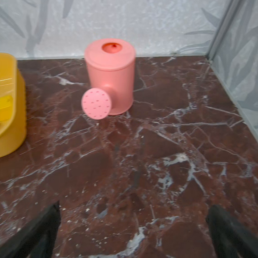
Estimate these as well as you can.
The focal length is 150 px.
To point right at the pink watering can at pixel (x=110, y=75), I need to shift 3.3 cm left and 4.1 cm up.
For the fingertips to be even with the pink watering can at pixel (x=110, y=75), the arm must advance 21.0 cm.
